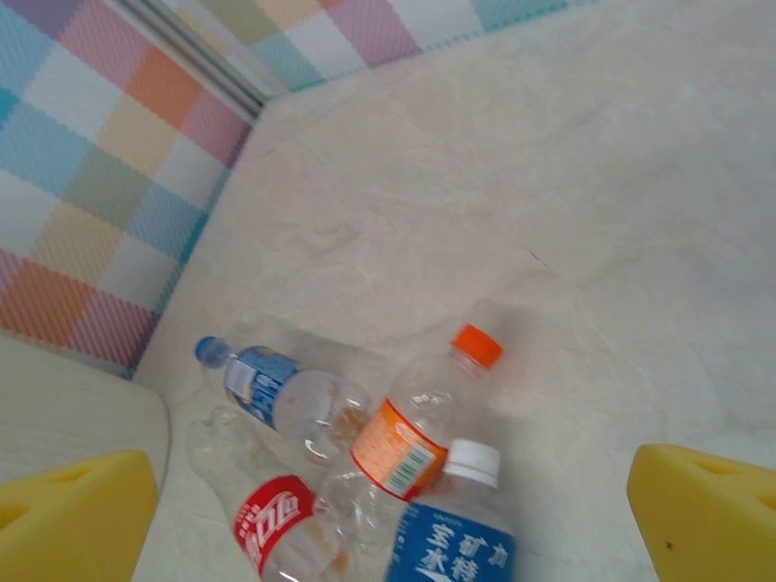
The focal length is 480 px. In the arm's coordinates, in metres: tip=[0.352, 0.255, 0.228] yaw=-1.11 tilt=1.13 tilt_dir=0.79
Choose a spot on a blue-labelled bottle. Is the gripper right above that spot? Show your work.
Blue-labelled bottle: pixel (455, 534)
Where the gripper would land: (628, 545)
Offset right in the picture: about -0.069 m
Offset up in the picture: about 0.005 m
Picture right, in the arm's axes = (cos(yaw), sin(yaw)) = (cos(-1.11), sin(-1.11)) = (0.445, -0.896)
Picture up, in the arm's axes = (-sin(yaw), cos(yaw)) = (0.896, 0.445)
Move = offset right * picture right + offset up * picture up = -0.069 * (0.445, -0.896) + 0.005 * (0.896, 0.445) = (-0.026, 0.064) m
New position = tip + move = (0.352, 0.255) + (-0.026, 0.064) = (0.326, 0.319) m
Distance to move = sqrt((-0.026)^2 + 0.064^2) = 0.069 m
Lined up (within 0.02 m)? 0.069 >= 0.02, so no
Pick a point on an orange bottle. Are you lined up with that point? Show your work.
Orange bottle: pixel (418, 431)
Where the gripper would land: (628, 545)
Offset right in the picture: about -0.089 m
Offset up in the picture: about 0.062 m
Picture right, in the arm's axes = (cos(yaw), sin(yaw)) = (cos(-1.11), sin(-1.11)) = (0.445, -0.896)
Picture up, in the arm's axes = (-sin(yaw), cos(yaw)) = (0.896, 0.445)
Move = offset right * picture right + offset up * picture up = -0.089 * (0.445, -0.896) + 0.062 * (0.896, 0.445) = (0.016, 0.107) m
New position = tip + move = (0.352, 0.255) + (0.016, 0.107) = (0.368, 0.362) m
Distance to move = sqrt(0.016^2 + 0.107^2) = 0.108 m
Lined up (within 0.02 m)? 0.108 >= 0.02, so no
